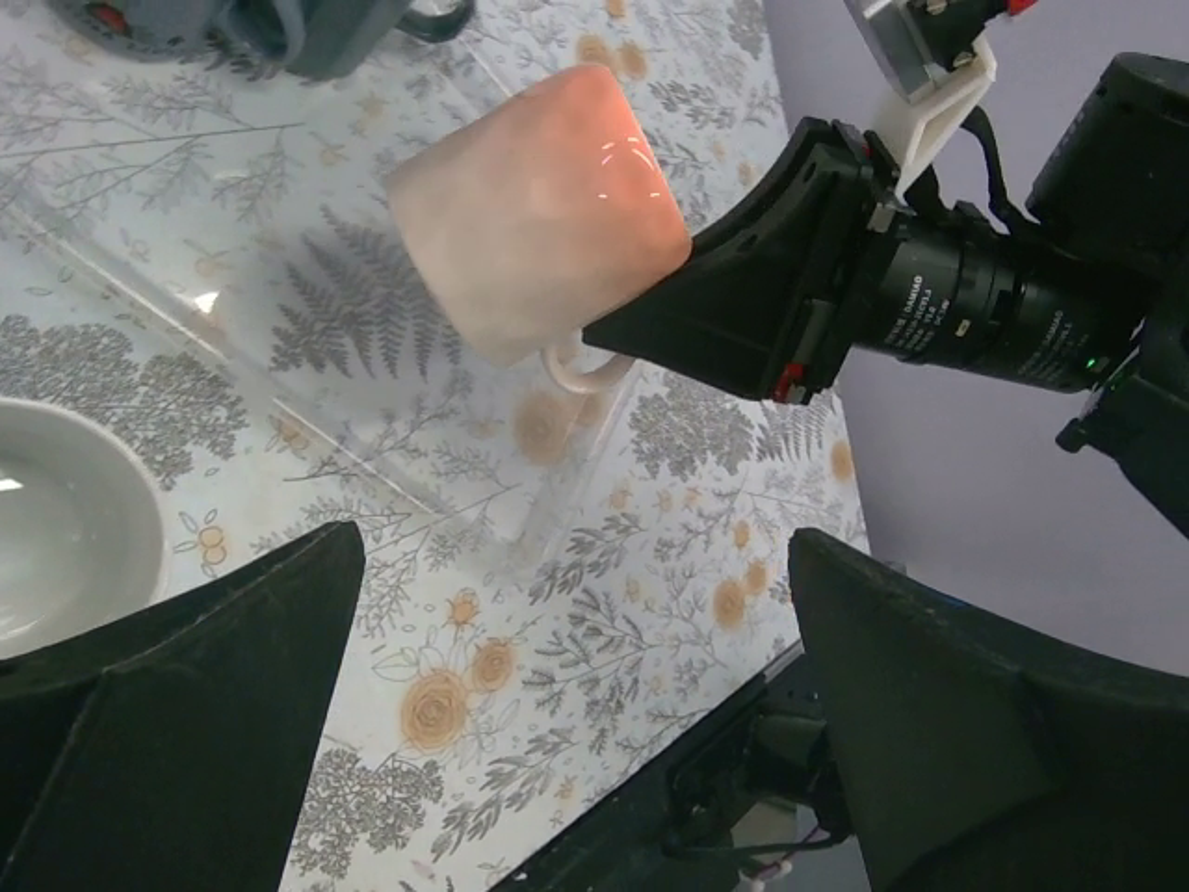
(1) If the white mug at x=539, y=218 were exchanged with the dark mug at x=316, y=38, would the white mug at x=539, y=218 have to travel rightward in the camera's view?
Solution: No
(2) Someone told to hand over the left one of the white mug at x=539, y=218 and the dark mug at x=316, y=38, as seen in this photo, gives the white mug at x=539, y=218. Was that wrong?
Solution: Yes
